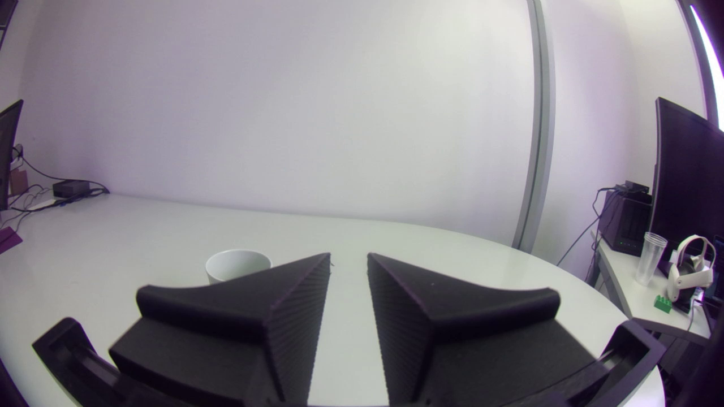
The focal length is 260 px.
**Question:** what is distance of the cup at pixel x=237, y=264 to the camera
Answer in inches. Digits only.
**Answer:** 11.7

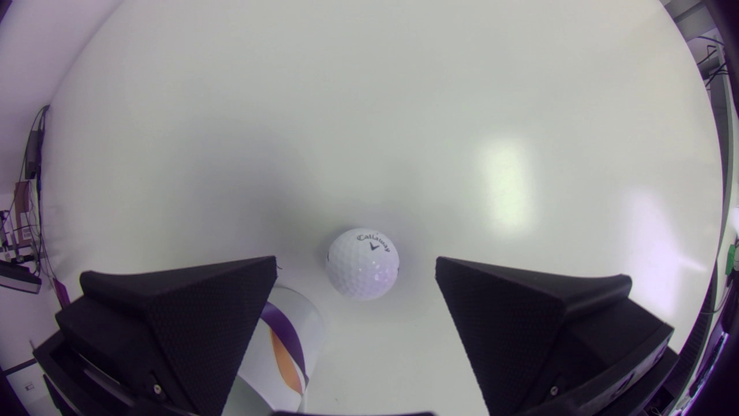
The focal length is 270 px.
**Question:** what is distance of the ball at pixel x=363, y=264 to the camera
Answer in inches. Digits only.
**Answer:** 5.5

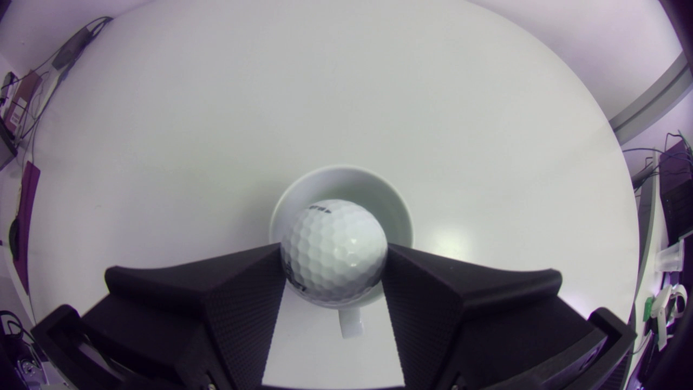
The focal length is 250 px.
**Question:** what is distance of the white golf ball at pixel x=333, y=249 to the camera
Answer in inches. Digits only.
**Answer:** 4.4

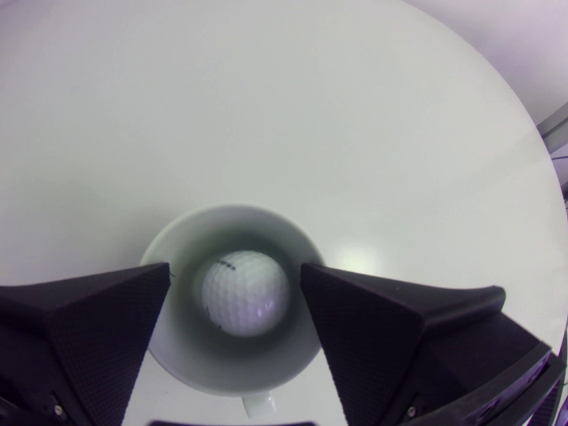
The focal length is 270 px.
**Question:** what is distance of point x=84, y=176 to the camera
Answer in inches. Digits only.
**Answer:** 7.5

